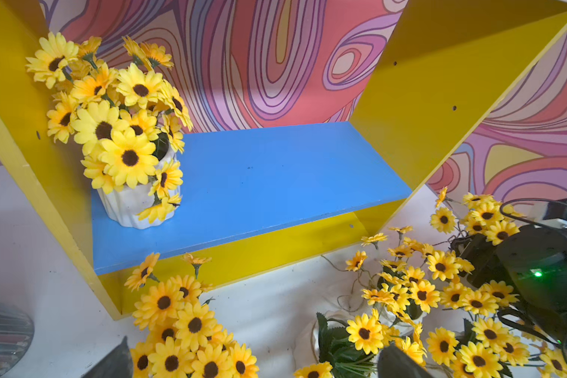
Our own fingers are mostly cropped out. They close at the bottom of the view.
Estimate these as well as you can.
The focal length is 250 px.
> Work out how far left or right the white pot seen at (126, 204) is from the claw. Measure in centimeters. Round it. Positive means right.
-13
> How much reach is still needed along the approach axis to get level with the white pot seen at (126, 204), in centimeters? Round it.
18
